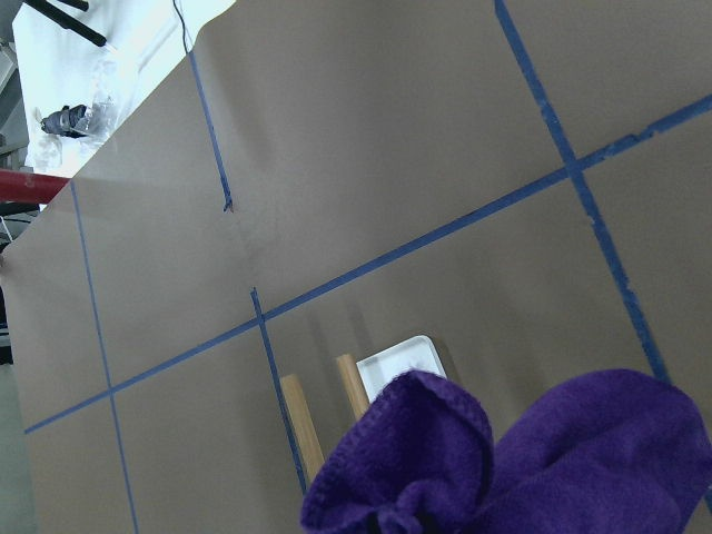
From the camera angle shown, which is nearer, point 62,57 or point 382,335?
point 382,335

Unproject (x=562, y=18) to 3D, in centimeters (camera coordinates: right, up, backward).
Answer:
(16.9, 20.3, -42.2)

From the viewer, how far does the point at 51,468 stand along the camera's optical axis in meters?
1.025

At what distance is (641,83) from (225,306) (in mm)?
532

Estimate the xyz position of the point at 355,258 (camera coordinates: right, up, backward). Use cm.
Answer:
(-0.2, 0.7, -55.5)

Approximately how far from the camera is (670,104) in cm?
37.6

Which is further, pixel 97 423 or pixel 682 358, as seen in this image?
pixel 97 423

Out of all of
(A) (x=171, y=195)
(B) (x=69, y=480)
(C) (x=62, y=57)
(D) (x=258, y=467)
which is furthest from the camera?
(C) (x=62, y=57)

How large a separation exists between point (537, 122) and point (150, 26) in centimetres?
83.5

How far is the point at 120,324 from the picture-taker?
0.859m

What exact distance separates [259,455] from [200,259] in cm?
27.6

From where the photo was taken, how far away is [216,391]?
2.308 ft

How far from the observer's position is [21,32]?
4.443 feet

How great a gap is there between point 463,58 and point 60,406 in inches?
38.36

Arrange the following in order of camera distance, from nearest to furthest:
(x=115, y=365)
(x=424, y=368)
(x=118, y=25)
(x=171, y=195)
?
(x=424, y=368) → (x=171, y=195) → (x=115, y=365) → (x=118, y=25)

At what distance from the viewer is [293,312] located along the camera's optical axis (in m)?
0.614

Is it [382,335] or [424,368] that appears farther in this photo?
[382,335]

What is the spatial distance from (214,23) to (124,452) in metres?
0.685

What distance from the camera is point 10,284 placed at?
1.154 m

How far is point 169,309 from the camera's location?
77.0cm

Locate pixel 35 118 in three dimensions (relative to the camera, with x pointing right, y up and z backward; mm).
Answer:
(-804, 367, -1280)

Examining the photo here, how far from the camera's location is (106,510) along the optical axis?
893mm

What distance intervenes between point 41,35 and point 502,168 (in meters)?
1.321
